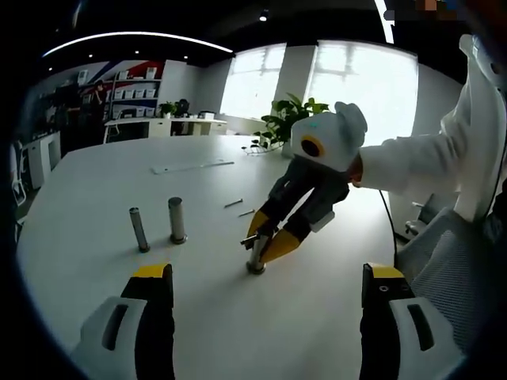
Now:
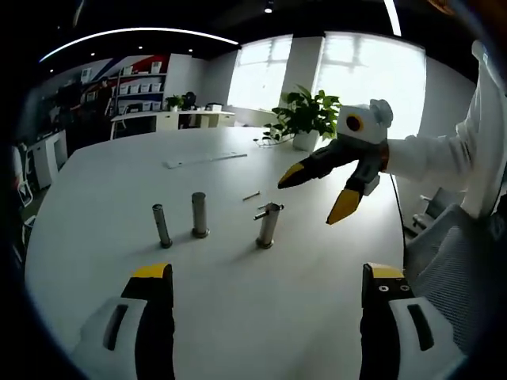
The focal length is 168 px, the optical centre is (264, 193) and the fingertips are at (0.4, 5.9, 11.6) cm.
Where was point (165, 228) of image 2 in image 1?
[142, 232]
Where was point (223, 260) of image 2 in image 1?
[200, 266]
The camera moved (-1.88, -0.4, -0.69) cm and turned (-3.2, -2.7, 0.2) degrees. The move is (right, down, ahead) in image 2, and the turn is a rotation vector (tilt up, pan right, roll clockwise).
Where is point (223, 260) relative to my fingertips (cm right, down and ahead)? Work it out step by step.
In image 1: (200, 266)
Lens distortion: too large to triangulate
Estimated depth ≈ 20.0 cm
Right of the camera ≈ -5.2 cm
Down from the camera ≈ 8.6 cm
From the fingertips = (right, down, depth) - fingertips = (-5.2, 8.6, 20.0) - (0.4, 5.9, 11.6) = (-5.6, 2.7, 8.4) cm
Would the fingertips close on that exact spot? no
